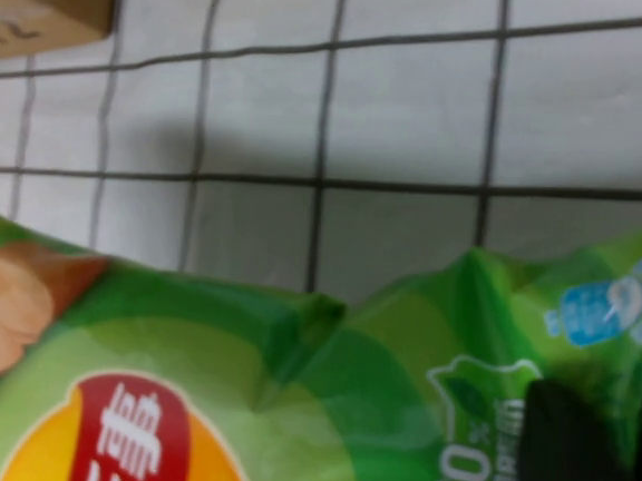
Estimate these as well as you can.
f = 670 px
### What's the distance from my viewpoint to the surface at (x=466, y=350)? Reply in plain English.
In this image, the depth of the surface at (x=466, y=350) is roughly 111 millimeters.

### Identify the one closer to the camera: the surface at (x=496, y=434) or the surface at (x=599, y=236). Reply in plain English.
From the camera's viewpoint, the closer of the surface at (x=496, y=434) and the surface at (x=599, y=236) is the surface at (x=496, y=434).

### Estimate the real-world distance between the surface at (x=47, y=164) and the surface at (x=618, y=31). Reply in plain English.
The segment joining the surface at (x=47, y=164) and the surface at (x=618, y=31) has a length of 204 millimeters.

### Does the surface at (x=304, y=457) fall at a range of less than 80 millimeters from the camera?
no

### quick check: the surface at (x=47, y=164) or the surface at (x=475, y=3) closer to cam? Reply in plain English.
Looking at the surface at (x=47, y=164) and the surface at (x=475, y=3), the camera sits closer to the surface at (x=475, y=3).

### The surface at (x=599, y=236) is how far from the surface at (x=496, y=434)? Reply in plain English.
The distance separating the surface at (x=496, y=434) and the surface at (x=599, y=236) is roughly 71 millimeters.

